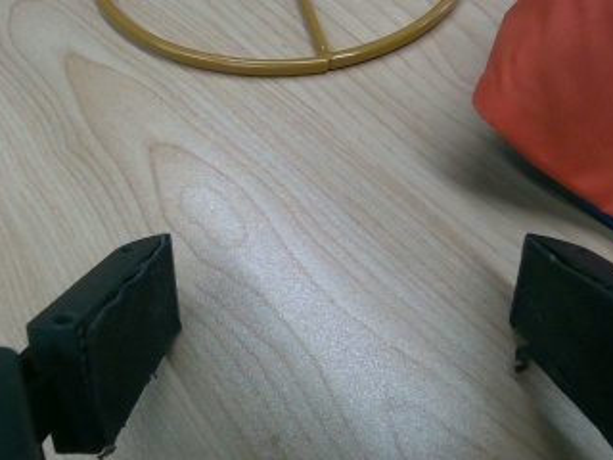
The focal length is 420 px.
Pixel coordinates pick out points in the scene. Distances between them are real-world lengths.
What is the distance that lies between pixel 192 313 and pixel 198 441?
28 mm

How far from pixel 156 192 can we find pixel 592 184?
11.5 cm

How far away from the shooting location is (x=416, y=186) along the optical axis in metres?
0.12

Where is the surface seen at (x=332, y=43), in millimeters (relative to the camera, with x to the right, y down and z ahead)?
(9, -67, 149)

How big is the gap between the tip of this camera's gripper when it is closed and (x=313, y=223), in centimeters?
1.1

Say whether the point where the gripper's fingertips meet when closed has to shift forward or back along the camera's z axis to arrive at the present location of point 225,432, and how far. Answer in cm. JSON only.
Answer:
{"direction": "back", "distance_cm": 2.4}

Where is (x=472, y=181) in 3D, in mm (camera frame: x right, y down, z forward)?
(48, -14, 120)

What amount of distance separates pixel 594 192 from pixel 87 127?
5.72 inches

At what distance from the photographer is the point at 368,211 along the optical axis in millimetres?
115

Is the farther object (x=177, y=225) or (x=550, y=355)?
(x=177, y=225)

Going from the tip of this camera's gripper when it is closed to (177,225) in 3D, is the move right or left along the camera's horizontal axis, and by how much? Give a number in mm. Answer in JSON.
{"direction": "left", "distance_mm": 45}

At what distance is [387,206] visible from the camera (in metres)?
0.12

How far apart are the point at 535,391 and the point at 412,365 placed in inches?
1.08

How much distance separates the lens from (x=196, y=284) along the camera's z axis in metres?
0.10

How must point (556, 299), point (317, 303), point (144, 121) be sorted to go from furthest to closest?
point (144, 121), point (317, 303), point (556, 299)

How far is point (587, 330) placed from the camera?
0.222 ft

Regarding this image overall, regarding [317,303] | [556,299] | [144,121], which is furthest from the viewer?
[144,121]

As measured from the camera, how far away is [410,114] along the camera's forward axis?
13.3 cm

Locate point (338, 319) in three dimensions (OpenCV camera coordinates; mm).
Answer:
(8, 21, 100)

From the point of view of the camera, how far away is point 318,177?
4.75 inches

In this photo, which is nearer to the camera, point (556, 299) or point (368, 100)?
point (556, 299)

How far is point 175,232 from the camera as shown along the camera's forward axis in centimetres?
11.2

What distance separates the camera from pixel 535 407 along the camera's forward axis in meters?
0.09

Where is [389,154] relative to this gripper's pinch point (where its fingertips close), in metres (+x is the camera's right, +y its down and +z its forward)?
(0.015, -0.029, 0.012)

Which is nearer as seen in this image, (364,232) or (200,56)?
(364,232)
